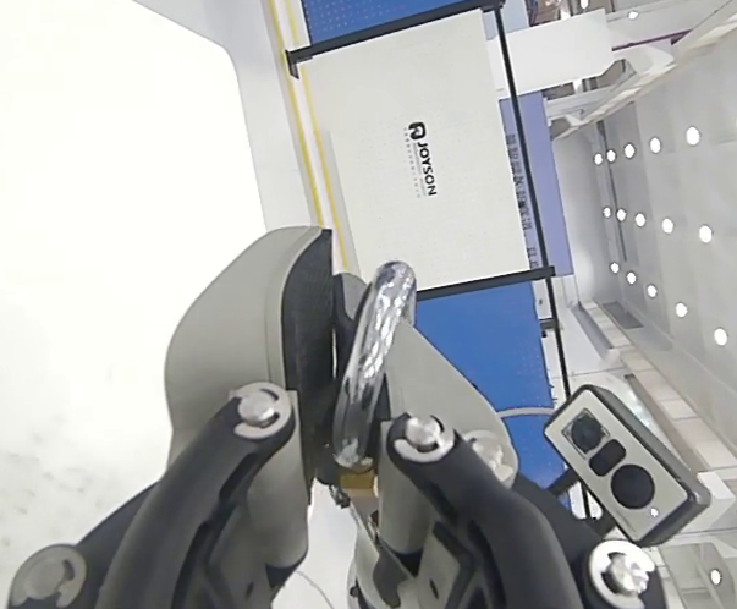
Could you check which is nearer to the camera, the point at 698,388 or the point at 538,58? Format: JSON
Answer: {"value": "point at 538,58"}
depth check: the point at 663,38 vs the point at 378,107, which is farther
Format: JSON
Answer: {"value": "point at 663,38"}
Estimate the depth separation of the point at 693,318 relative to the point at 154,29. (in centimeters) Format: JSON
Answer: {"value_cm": 689}
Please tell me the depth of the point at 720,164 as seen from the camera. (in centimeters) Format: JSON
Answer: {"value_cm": 650}
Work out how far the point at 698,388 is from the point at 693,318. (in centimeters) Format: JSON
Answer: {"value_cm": 87}
